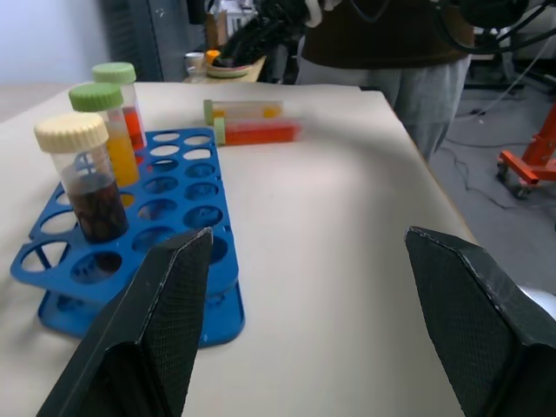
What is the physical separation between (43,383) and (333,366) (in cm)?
16.2

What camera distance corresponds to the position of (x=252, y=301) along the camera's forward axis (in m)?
0.24

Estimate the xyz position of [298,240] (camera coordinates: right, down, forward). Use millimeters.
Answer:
(18, 26, 290)

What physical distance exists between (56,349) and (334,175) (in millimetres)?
292

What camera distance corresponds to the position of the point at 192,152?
34.7 cm

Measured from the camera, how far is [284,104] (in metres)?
0.58

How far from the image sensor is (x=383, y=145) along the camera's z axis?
17.61 inches

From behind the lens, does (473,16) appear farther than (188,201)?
Yes

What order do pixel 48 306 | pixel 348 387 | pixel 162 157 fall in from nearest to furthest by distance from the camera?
1. pixel 348 387
2. pixel 48 306
3. pixel 162 157

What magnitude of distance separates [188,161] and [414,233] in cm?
25.1

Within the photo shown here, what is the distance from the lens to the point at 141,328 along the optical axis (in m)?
0.06

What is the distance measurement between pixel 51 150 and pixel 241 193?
0.19 metres

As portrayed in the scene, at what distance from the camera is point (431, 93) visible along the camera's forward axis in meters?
0.75

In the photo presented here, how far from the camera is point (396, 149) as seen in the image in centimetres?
43.8

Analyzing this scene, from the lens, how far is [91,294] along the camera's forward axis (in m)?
0.18

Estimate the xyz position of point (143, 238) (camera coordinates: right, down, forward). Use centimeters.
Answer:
(-8.9, 1.9, 22.7)

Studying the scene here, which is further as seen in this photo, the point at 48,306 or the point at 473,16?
the point at 473,16
